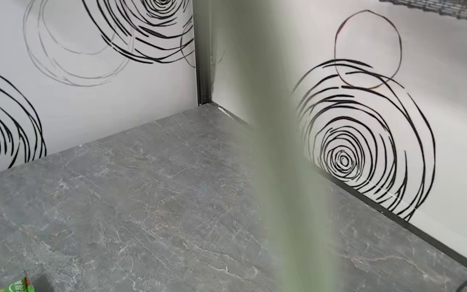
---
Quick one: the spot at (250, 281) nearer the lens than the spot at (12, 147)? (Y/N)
Y

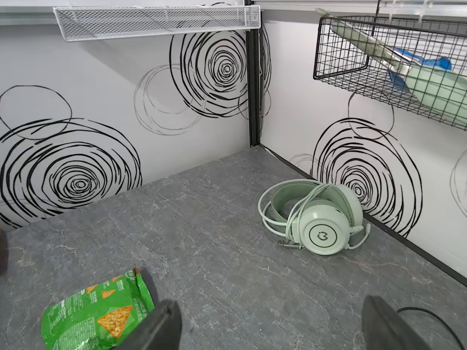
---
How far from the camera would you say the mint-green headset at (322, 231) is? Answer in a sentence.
Seen from the camera, the mint-green headset at (322, 231) lies at a depth of 45.6 cm.

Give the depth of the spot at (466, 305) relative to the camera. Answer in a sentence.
The depth of the spot at (466, 305) is 37.9 cm.

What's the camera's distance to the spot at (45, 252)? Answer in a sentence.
The camera depth at the spot at (45, 252) is 57.5 cm.

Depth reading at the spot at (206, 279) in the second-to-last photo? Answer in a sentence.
The estimated depth of the spot at (206, 279) in the second-to-last photo from the camera is 38.0 cm.

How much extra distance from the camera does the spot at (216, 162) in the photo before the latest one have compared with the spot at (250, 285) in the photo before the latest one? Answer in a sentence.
How much farther the spot at (216, 162) in the photo before the latest one is than the spot at (250, 285) in the photo before the latest one from the camera: 21.5 cm.

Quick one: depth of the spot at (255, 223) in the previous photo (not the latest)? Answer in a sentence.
The spot at (255, 223) in the previous photo (not the latest) appears at a camera distance of 45.9 cm.

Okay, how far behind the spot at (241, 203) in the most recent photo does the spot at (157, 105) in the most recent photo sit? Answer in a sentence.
Behind the spot at (241, 203) in the most recent photo, at a greater camera distance, sits the spot at (157, 105) in the most recent photo, by 9.8 cm.

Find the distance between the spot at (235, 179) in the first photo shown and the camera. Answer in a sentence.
In camera coordinates, the spot at (235, 179) in the first photo shown has a depth of 54.8 cm.

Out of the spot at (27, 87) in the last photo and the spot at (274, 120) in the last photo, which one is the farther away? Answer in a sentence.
Checking the spot at (27, 87) in the last photo against the spot at (274, 120) in the last photo, the farther from the camera turns out to be the spot at (274, 120) in the last photo.

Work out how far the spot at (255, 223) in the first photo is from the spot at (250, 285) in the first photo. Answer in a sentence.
The estimated distance from the spot at (250, 285) in the first photo to the spot at (255, 223) in the first photo is 10.3 cm.

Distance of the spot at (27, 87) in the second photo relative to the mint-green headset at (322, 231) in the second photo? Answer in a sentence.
The actual distance between the mint-green headset at (322, 231) in the second photo and the spot at (27, 87) in the second photo is close to 67.4 cm.

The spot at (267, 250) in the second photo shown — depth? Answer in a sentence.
Along the camera's viewing axis, the spot at (267, 250) in the second photo shown is 52.0 cm out.

